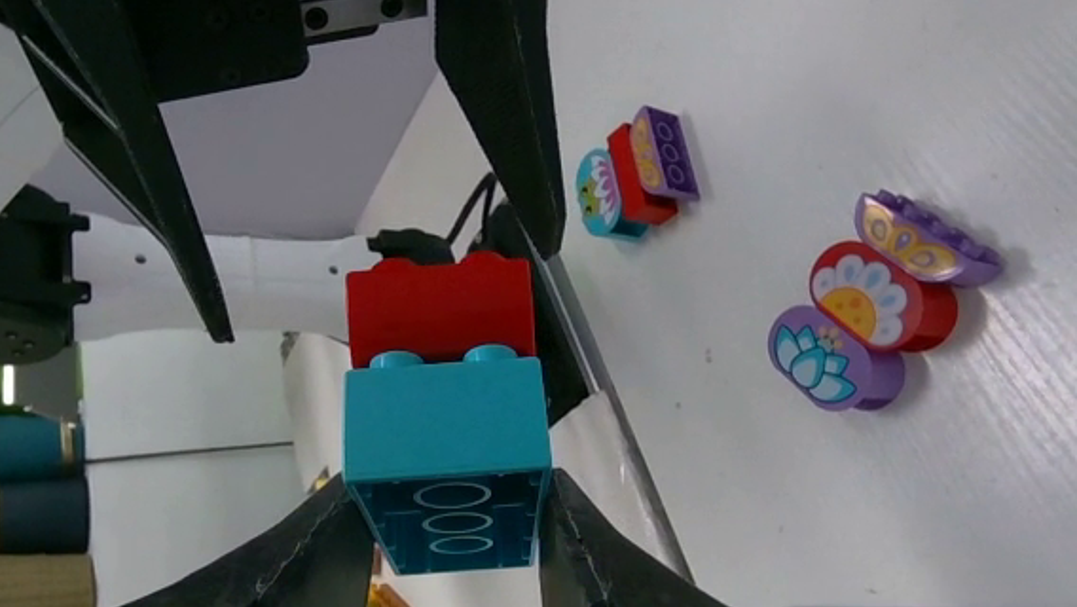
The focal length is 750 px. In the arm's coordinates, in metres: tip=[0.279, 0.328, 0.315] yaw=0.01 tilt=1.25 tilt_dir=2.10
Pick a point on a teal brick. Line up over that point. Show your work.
Teal brick: pixel (446, 461)
Spot straight below the gripper: (1055, 464)
Offset right in the picture ≈ 0.033 m, after correcting for the viewing angle (in raw pixels, the point is left of the landing spot)
Offset up in the picture ≈ 0.003 m
Picture right, in the arm's axes = (cos(yaw), sin(yaw)) = (cos(0.01), sin(0.01)) = (1.000, 0.010)
Picture up, in the arm's axes = (-sin(yaw), cos(yaw)) = (-0.010, 1.000)
Move = offset right × picture right + offset up × picture up = 0.033 × (1.000, 0.010) + 0.003 × (-0.010, 1.000) = (0.033, 0.003) m
Target = tip + move = (0.279, 0.328) + (0.033, 0.003) = (0.312, 0.331) m
Distance to move = √(0.033² + 0.003²) = 0.033 m
Lined up before moving (within 0.02 m)? 0.033 ≥ 0.02, so no
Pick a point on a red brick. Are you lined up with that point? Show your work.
Red brick: pixel (437, 308)
Spot straight below the gripper: (1055, 464)
Offset right in the picture ≈ 0.021 m, after correcting for the viewing angle (in raw pixels, the point is left of the landing spot)
Offset up in the picture ≈ 0.029 m
Picture right, in the arm's axes = (cos(yaw), sin(yaw)) = (cos(0.01), sin(0.01)) = (1.000, 0.010)
Picture up, in the arm's axes = (-sin(yaw), cos(yaw)) = (-0.010, 1.000)
Move = offset right × picture right + offset up × picture up = 0.021 × (1.000, 0.010) + 0.029 × (-0.010, 1.000) = (0.021, 0.029) m
Target = tip + move = (0.279, 0.328) + (0.021, 0.029) = (0.300, 0.357) m
Distance to move = √(0.021² + 0.029²) = 0.036 m
Lined up (within 0.02 m)? 0.036 ≥ 0.02, so no
